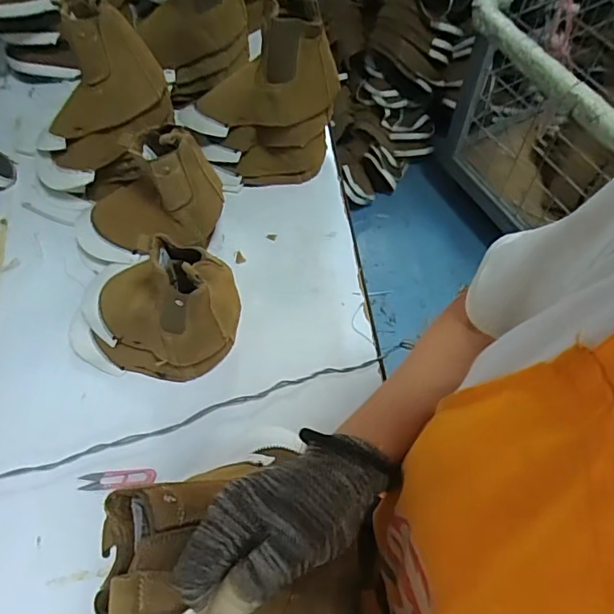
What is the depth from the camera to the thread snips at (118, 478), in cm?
67.3
